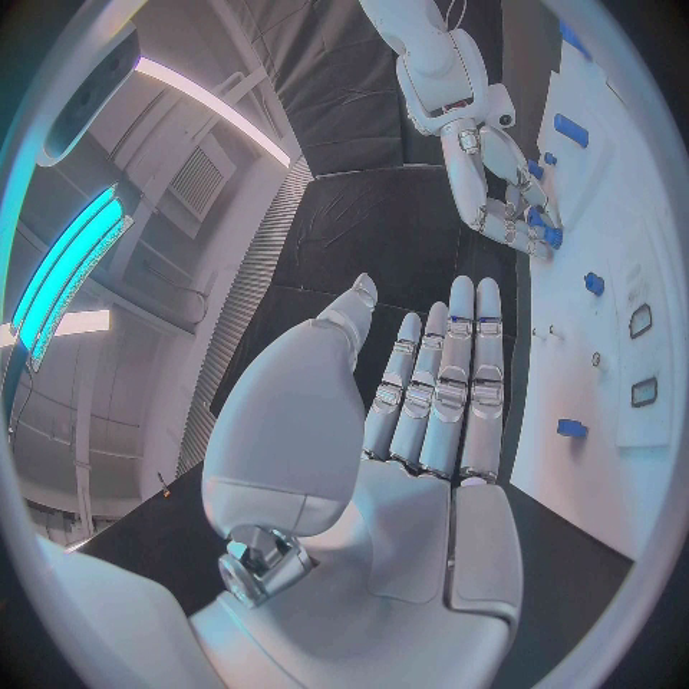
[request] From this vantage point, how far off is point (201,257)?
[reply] 157.9 centimetres.
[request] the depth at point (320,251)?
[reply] 103.1 centimetres.
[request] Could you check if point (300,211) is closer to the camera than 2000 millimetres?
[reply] Yes.
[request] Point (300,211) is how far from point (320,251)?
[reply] 41.8 centimetres.
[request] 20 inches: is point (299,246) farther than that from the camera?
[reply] Yes.
